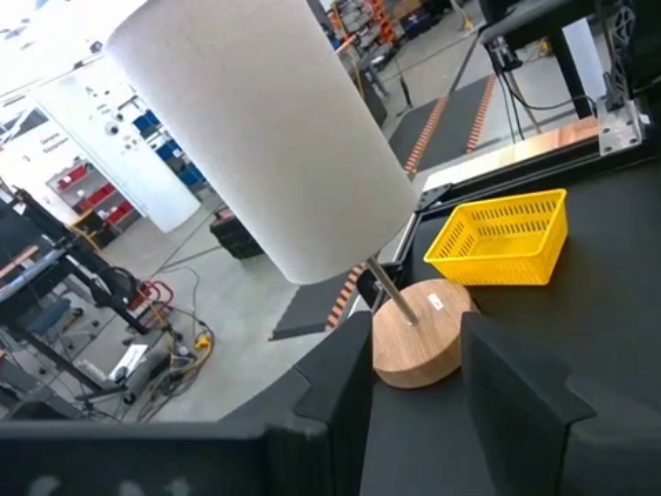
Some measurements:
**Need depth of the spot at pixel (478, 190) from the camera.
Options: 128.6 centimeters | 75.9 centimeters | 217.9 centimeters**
75.9 centimeters

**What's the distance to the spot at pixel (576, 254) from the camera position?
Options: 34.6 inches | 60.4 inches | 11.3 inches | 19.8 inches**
19.8 inches

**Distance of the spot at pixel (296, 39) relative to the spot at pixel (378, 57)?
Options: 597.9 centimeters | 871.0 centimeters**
597.9 centimeters

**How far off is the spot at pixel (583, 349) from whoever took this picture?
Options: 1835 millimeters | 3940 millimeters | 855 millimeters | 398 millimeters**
398 millimeters

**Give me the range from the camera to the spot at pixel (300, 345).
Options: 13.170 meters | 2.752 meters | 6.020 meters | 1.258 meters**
2.752 meters

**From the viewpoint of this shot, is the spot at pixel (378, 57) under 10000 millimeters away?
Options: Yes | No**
Yes

